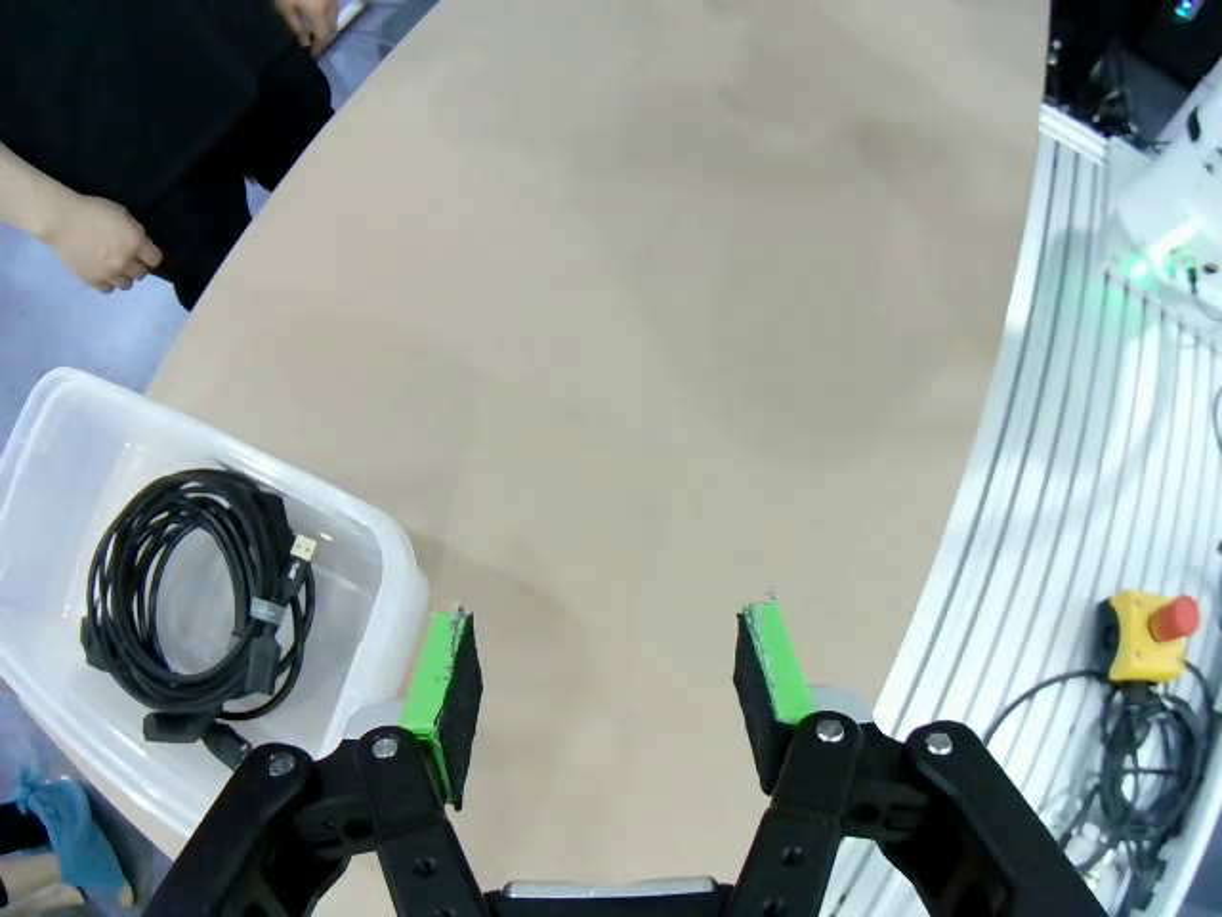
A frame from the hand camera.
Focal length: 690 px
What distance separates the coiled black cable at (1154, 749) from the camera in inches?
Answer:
19.5 inches, roughly.
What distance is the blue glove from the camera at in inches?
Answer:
I'd estimate 42.3 inches.
